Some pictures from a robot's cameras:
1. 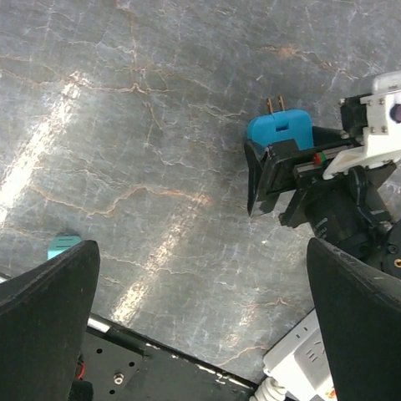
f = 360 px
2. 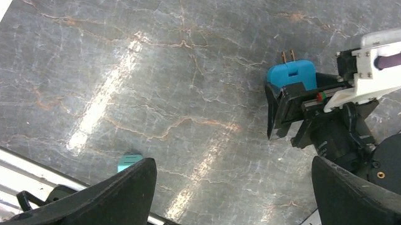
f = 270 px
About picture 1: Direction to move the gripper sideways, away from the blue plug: left.
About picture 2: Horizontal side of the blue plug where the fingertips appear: left
